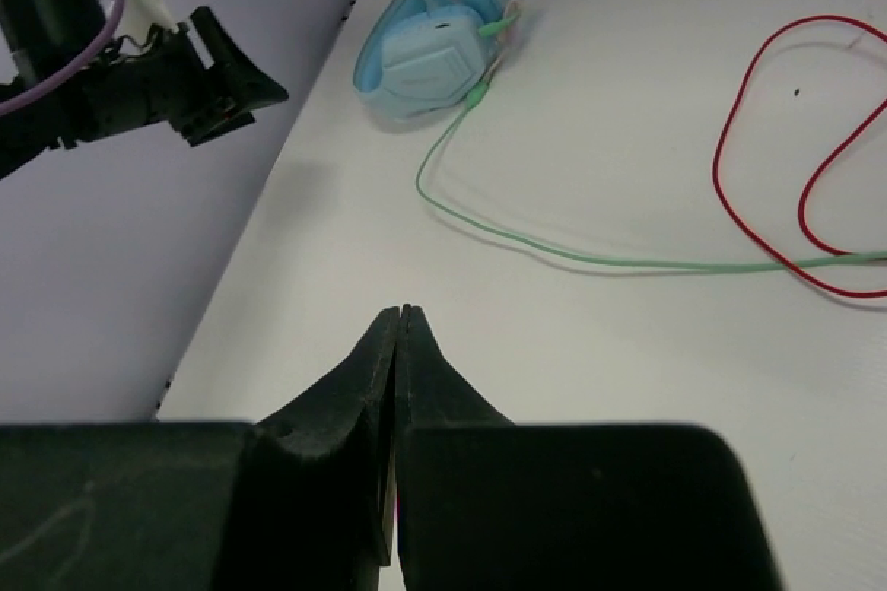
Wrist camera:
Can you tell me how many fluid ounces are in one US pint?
One US pint is 16 US fluid ounces.
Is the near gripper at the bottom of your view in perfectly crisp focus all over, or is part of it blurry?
Part of it is blurry
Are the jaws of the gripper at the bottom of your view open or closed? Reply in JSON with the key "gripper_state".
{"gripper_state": "closed"}
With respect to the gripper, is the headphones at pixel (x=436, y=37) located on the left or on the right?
right
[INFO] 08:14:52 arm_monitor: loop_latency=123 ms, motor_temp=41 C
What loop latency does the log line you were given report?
123 ms
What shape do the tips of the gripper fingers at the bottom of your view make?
A pointed triangle
